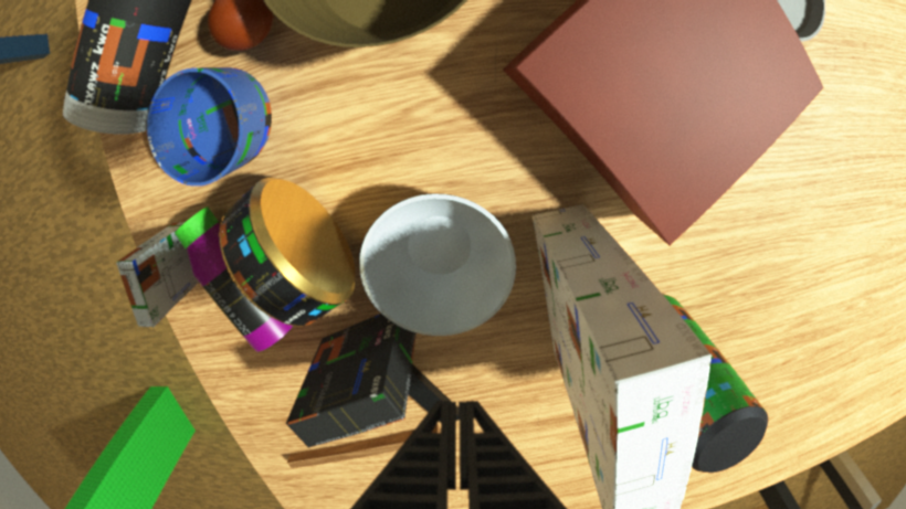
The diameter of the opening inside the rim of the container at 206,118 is 7 cm.
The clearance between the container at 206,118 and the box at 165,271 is 5 cm.
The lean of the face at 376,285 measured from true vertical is 20 deg.
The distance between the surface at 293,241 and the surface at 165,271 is 12 cm.
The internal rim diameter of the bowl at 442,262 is 9 cm.
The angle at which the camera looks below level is 67 deg.
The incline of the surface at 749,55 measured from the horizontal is 0 deg.
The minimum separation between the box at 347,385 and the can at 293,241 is 3 cm.
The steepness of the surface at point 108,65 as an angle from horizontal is 30 deg.
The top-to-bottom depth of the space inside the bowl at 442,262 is 4 cm.
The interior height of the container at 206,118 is 4 cm.
